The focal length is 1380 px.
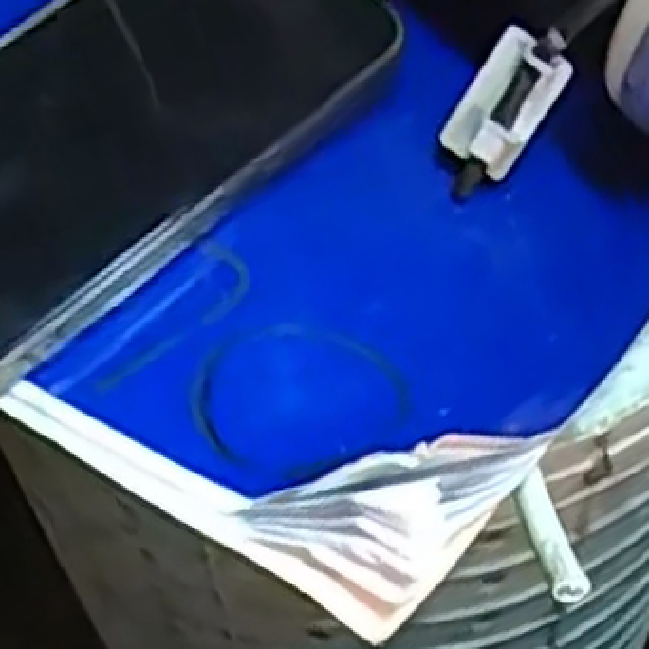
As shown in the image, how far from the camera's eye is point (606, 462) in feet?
1.209

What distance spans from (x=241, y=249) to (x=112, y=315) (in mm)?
39

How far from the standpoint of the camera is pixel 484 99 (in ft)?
1.259

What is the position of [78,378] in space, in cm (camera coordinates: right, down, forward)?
(-6.3, 1.4, 36.4)

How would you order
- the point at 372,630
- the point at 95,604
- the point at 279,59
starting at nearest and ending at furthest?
the point at 372,630 < the point at 279,59 < the point at 95,604

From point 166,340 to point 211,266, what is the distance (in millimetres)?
25

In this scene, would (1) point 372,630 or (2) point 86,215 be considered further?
(2) point 86,215

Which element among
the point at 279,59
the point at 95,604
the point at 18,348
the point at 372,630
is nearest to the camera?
the point at 372,630

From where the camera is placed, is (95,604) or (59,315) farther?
(95,604)

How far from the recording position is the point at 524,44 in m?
0.375

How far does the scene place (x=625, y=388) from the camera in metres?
0.362

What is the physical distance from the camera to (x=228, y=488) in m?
0.328

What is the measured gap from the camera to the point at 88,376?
0.366 metres

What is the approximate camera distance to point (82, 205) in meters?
0.375

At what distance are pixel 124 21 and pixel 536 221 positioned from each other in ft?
0.421

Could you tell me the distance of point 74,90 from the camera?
0.398 metres

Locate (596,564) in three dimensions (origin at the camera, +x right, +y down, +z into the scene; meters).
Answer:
(0.087, 0.076, 0.428)

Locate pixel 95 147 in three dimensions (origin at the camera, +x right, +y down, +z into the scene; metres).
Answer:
(-0.060, -0.047, 0.386)

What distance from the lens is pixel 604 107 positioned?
0.383m

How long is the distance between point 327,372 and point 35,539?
48.5cm

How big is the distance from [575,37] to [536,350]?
3.38 inches

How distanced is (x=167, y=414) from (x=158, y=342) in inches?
0.96
